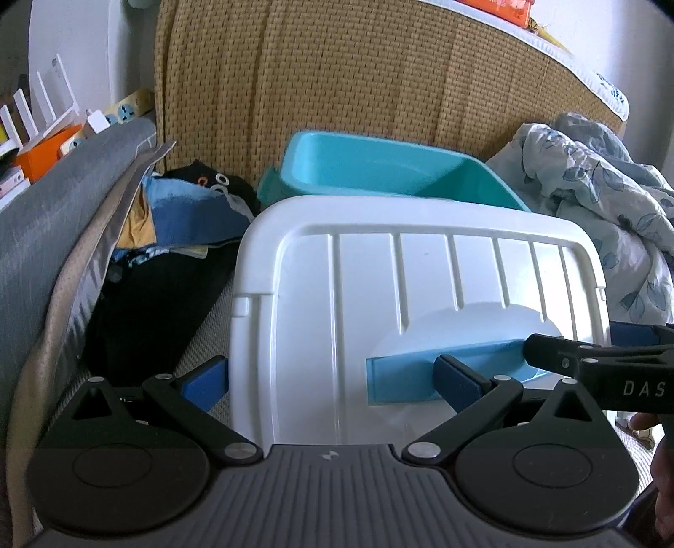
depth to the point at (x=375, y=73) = 17.8 in.
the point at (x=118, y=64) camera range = 15.7 in.
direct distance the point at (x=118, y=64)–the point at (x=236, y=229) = 18.8 in.
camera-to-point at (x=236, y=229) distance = 15.3 in.
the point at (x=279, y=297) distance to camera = 5.5 in.
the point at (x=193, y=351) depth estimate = 11.3 in.
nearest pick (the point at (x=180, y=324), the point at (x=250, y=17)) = The point at (x=180, y=324).
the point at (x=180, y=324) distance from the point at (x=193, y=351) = 1.2 in.
